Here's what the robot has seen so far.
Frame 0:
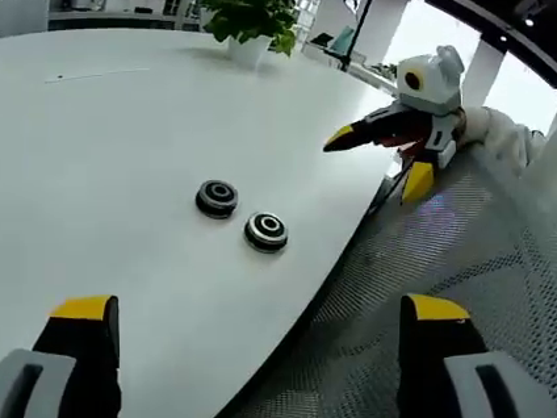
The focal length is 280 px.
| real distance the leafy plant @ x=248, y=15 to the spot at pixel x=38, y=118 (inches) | 29 |
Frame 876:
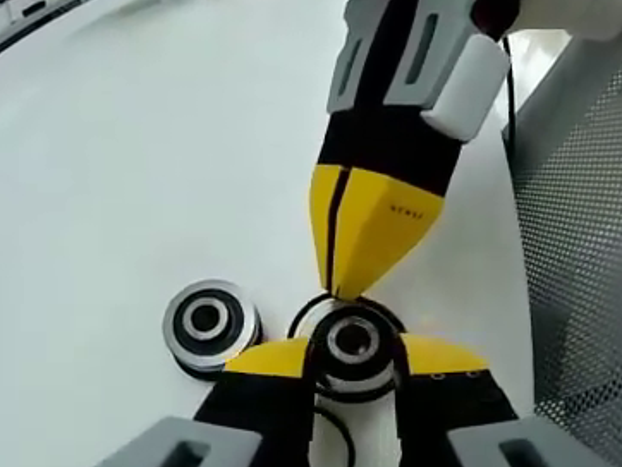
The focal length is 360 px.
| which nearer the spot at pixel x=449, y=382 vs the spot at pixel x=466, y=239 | spot at pixel x=449, y=382 |
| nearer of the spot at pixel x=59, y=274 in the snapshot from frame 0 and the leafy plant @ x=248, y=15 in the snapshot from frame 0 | spot at pixel x=59, y=274 in the snapshot from frame 0 |
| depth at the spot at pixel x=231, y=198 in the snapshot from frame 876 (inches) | 9 |
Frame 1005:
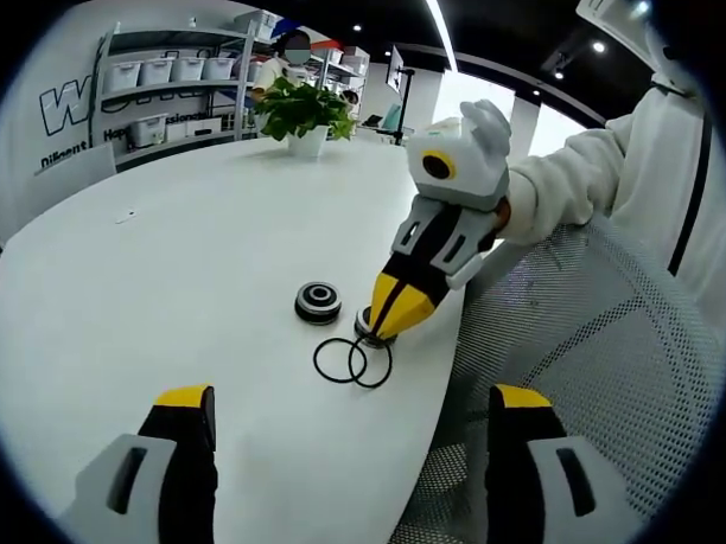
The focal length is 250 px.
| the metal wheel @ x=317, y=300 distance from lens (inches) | 9 |
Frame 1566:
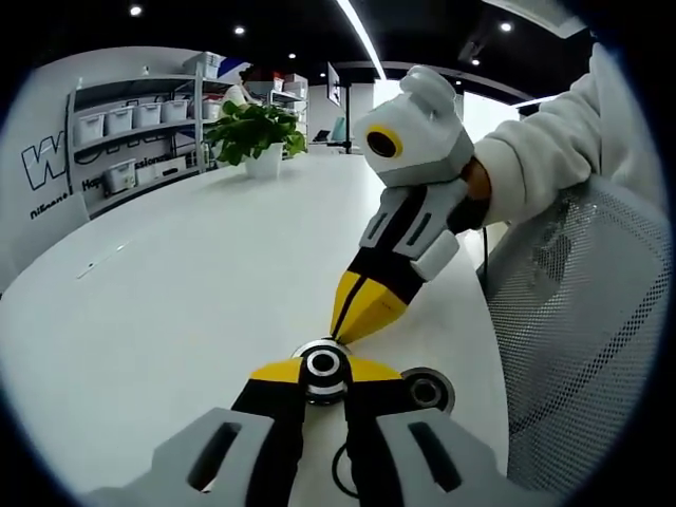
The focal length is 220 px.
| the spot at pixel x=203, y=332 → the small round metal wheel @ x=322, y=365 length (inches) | 4 |
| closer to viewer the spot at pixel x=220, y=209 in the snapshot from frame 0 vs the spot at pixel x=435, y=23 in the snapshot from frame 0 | spot at pixel x=220, y=209 in the snapshot from frame 0 |
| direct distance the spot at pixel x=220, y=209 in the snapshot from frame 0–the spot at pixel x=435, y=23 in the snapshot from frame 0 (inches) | 233 |
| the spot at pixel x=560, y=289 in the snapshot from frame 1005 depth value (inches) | 8 |
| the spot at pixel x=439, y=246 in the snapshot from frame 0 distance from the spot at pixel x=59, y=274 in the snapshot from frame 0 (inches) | 14 |
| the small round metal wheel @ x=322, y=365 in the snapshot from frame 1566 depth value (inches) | 5 |
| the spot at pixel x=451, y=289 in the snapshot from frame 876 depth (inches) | 6 |
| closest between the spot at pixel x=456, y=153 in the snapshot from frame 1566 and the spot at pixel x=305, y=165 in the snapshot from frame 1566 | spot at pixel x=456, y=153 in the snapshot from frame 1566 |
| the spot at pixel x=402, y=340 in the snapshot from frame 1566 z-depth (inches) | 6 |
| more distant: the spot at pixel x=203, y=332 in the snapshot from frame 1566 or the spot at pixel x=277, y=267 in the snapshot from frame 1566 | spot at pixel x=277, y=267 in the snapshot from frame 1566 |
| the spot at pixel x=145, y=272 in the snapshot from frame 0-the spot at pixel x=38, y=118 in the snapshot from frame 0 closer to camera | spot at pixel x=145, y=272 in the snapshot from frame 0 |
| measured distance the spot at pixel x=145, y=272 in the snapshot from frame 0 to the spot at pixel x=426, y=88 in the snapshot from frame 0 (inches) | 13 |
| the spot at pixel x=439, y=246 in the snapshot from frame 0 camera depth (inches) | 10 |
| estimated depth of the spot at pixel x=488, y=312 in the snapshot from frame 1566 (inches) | 7 |
